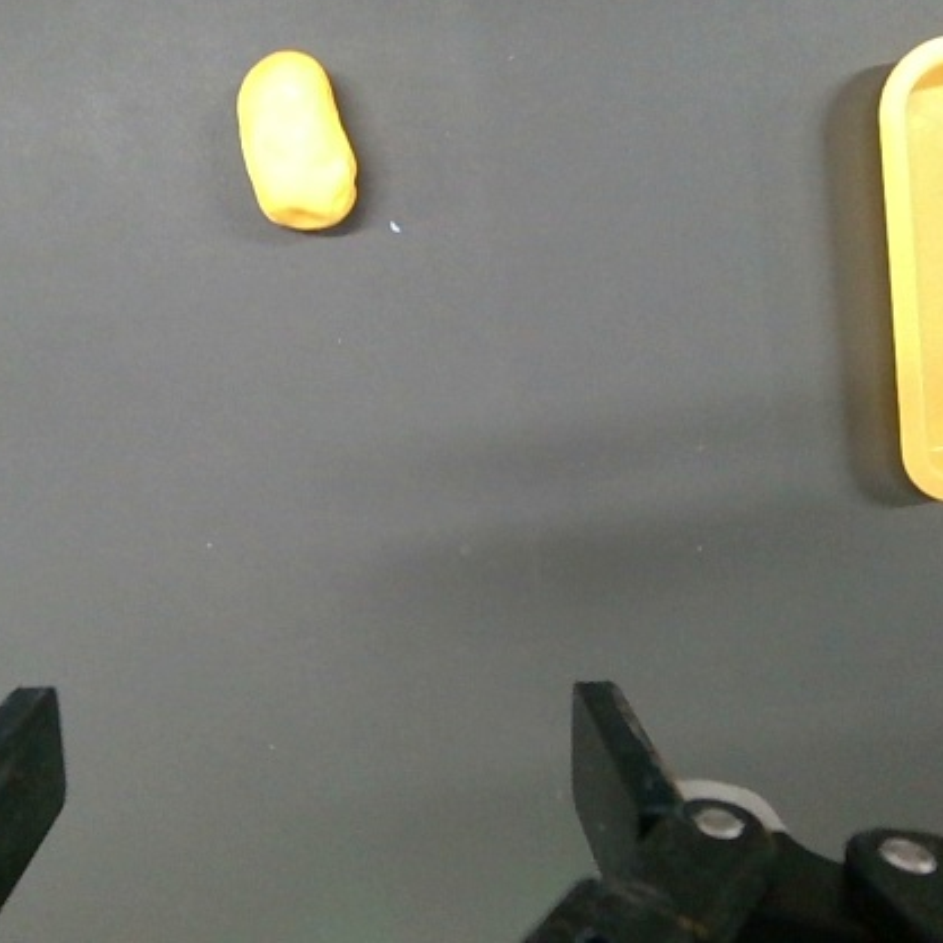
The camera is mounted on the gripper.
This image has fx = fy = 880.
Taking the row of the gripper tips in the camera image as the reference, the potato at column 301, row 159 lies above it.
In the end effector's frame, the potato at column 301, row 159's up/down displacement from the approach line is 16.8 centimeters up.
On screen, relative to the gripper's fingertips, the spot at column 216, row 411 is higher.
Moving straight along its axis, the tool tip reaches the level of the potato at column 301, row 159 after 30.9 centimeters.
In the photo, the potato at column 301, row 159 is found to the left of the gripper.
